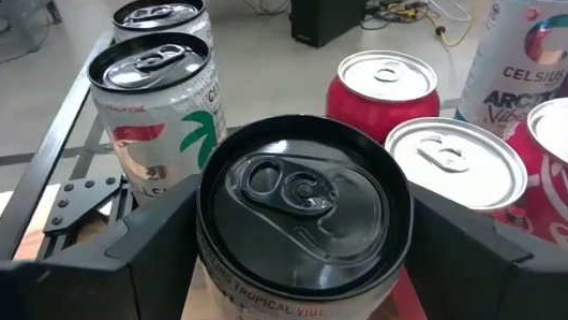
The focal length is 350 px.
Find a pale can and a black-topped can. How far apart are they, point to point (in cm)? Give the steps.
Pale can: pixel (155, 93), depth ≈ 13.7 cm
Black-topped can: pixel (169, 12), depth ≈ 20.1 cm
Gap in the image plane ≈ 5.5 cm
Depth gap = 20.1 − 13.7 = 6.4 cm
Straight-line distance = √(gap in the image plane² + depth gap²) = √(5.5² + 6.4²) = 8.4 cm
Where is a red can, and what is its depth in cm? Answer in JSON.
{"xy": [555, 141], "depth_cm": 14.5}
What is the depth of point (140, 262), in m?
0.062
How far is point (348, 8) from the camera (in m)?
2.410
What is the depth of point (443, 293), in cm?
7.7
